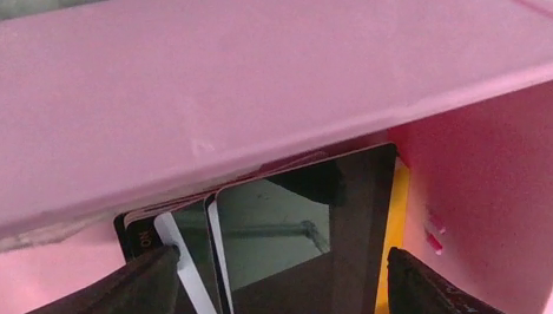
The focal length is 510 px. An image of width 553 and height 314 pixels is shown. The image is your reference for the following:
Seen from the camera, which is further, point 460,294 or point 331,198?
point 331,198

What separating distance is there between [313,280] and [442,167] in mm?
61

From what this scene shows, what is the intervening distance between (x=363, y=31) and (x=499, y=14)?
2.5cm

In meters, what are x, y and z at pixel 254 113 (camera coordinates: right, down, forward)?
(-0.003, -0.006, 0.074)

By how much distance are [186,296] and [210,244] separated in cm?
2.3

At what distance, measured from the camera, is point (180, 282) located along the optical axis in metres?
0.15

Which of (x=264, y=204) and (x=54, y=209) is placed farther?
(x=264, y=204)

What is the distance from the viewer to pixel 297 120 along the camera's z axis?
7.1 centimetres

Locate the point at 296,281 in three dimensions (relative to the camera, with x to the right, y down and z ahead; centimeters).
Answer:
(0.7, 4.2, 16.7)

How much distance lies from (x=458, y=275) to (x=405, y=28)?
8.3 centimetres

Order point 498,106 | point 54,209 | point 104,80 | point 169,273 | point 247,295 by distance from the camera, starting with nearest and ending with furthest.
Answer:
point 54,209 < point 104,80 < point 498,106 < point 169,273 < point 247,295

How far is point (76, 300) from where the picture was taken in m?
0.10

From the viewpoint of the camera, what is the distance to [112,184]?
0.06 meters

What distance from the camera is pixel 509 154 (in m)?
0.11

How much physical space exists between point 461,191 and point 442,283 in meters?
0.03

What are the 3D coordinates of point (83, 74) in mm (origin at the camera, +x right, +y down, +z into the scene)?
(-33, -14, 89)

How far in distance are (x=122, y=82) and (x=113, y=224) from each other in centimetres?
7.0

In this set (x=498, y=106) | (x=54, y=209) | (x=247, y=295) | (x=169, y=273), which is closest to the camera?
(x=54, y=209)

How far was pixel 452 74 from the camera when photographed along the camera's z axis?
78 millimetres

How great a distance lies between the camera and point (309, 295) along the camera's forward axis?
0.569 ft

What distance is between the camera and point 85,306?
9.7cm

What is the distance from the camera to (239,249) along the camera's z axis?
0.502 ft

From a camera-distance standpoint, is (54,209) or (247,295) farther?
(247,295)
